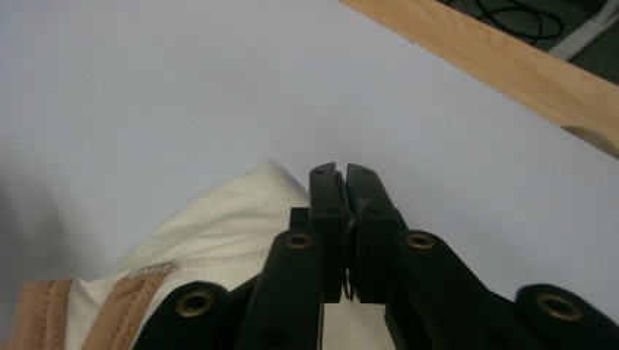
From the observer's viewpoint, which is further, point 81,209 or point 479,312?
point 81,209

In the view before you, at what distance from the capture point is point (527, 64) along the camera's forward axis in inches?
11.11

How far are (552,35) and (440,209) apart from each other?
148.3 centimetres

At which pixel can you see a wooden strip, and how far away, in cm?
(511,69), 28.1 cm

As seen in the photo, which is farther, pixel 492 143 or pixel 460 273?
pixel 492 143

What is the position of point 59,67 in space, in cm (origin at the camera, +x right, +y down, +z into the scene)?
(-22.3, -9.5, 28.1)

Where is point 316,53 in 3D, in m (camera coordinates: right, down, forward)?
(0.006, -0.103, 0.270)

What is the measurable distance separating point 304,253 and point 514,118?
22.1 centimetres

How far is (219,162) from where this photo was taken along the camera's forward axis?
21.5 centimetres

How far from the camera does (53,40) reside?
0.996 ft

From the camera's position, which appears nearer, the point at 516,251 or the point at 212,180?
the point at 516,251

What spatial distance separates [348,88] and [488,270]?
0.156 meters

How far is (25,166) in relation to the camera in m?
0.221

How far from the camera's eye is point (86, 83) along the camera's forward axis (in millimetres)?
266

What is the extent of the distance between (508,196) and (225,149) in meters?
0.184

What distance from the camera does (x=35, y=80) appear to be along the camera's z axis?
0.894 feet

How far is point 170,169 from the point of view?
214 millimetres

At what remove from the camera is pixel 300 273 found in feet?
0.207
